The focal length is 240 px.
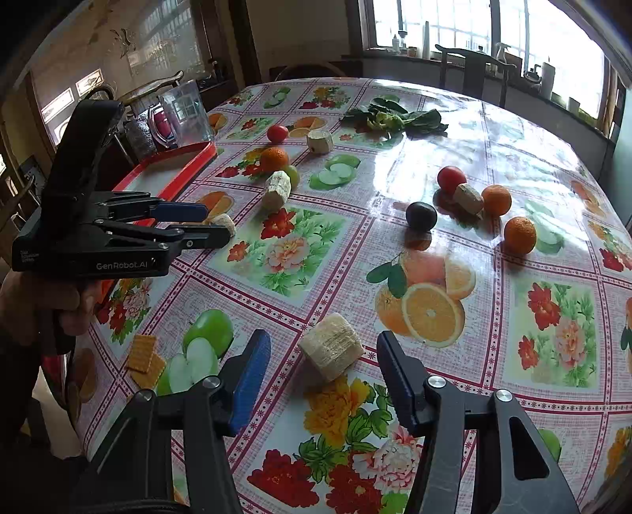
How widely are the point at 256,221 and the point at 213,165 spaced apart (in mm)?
197

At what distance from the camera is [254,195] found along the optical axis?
10.25 inches

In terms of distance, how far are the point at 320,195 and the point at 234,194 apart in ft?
0.35

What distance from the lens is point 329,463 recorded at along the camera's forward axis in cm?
10.5

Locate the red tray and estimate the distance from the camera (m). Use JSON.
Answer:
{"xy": [186, 166], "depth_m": 0.285}

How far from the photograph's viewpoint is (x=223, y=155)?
1.165 ft

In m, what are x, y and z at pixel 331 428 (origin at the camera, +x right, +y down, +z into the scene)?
(0.005, 0.089, 0.119)

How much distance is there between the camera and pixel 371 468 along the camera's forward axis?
0.10m

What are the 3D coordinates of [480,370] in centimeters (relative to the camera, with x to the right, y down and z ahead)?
(10.3, 6.4, 12.4)

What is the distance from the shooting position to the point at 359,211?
0.735ft

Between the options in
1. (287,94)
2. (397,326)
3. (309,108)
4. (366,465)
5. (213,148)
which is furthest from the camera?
(287,94)

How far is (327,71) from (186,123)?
4.966 ft

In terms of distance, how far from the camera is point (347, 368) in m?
0.14

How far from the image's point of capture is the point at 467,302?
0.15 metres

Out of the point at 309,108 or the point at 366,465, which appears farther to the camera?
the point at 309,108

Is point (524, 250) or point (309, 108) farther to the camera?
point (309, 108)

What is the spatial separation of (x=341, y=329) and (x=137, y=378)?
0.556 ft

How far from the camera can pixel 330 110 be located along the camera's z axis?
39.4cm
